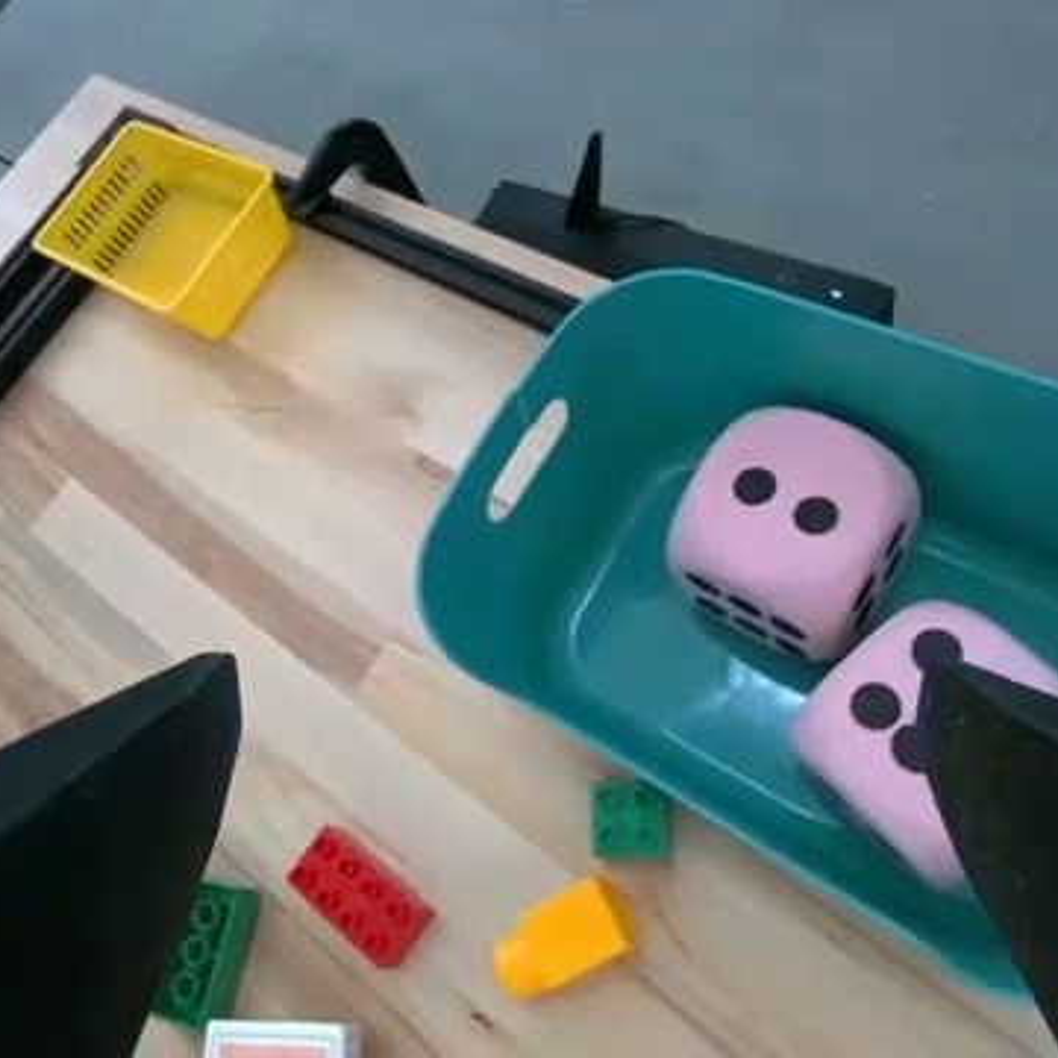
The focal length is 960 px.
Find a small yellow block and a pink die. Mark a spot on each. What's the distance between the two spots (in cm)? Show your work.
Small yellow block: pixel (568, 938), depth ≈ 39.0 cm
Pink die: pixel (797, 512), depth ≈ 37.4 cm
Offset across the image ≈ 19.6 cm
Depth offset = 39.0 - 37.4 = 1.6 cm
Distance = √(offset across the image² + depth offset²) = √(19.6² + 1.6²) = 19.7 cm
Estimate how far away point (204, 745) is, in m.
0.10
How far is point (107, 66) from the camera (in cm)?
236.1
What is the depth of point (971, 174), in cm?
150.0
